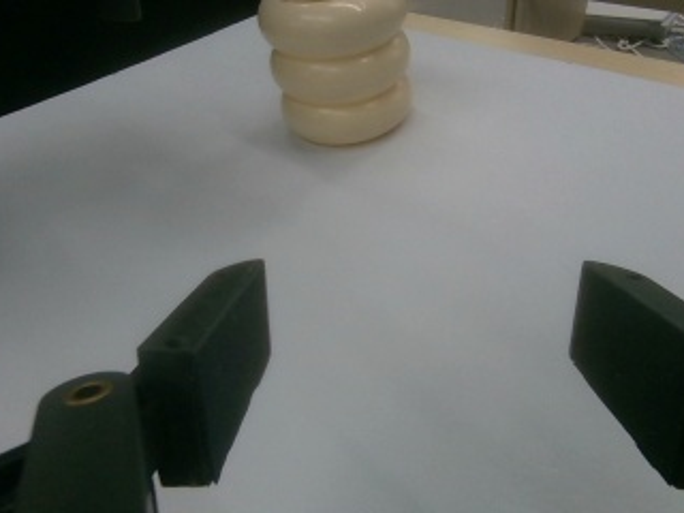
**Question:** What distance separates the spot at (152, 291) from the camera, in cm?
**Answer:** Depth: 27.0 cm.

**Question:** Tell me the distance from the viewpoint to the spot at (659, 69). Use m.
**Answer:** Its depth is about 0.414 m.

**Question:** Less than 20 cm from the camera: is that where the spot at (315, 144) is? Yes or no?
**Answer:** No

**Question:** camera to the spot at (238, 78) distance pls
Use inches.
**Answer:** 18.2 in, roughly.

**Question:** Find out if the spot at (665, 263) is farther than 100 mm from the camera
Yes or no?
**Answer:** Yes

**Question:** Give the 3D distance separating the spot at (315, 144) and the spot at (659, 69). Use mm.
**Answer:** It comes to 337 mm.

